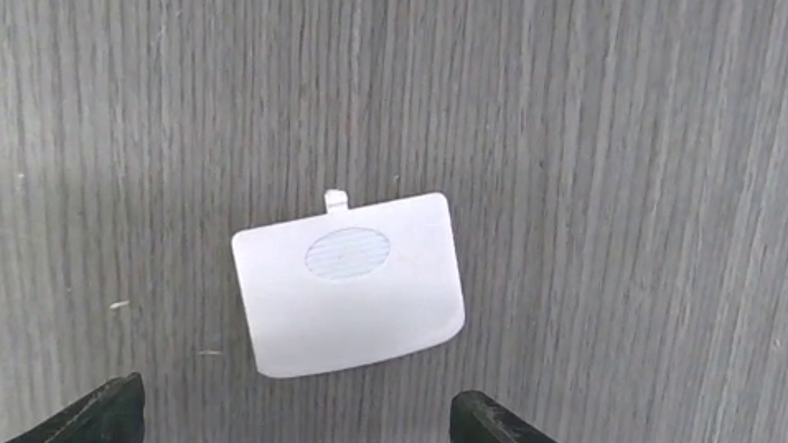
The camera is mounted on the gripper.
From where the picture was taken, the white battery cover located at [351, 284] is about 16.1 cm away.
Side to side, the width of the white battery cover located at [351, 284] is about 4.9 cm.
